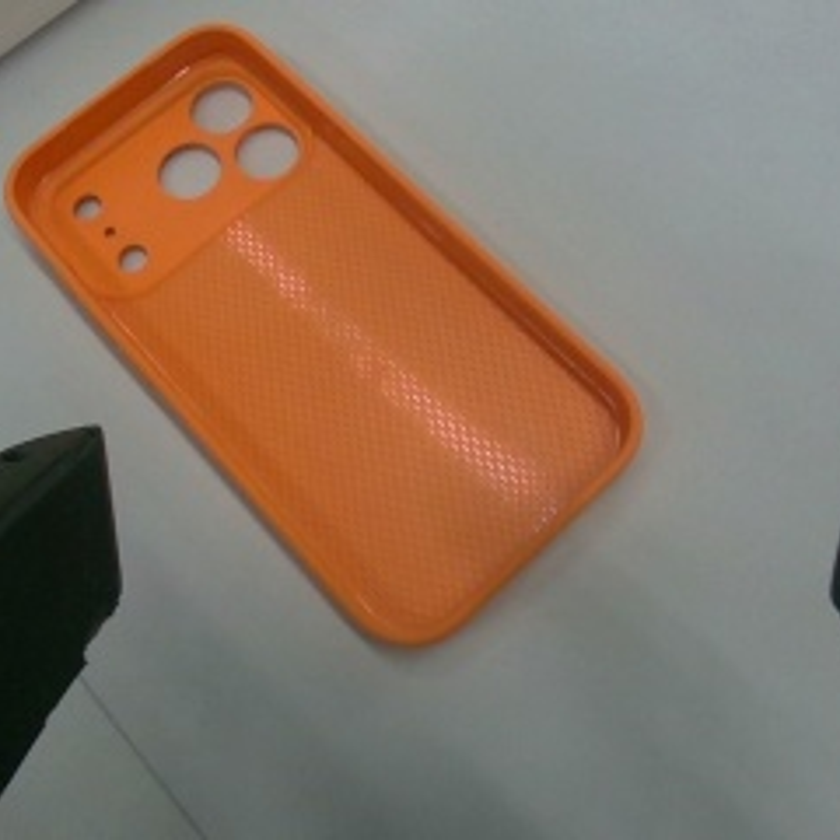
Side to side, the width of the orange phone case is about 7.7cm.
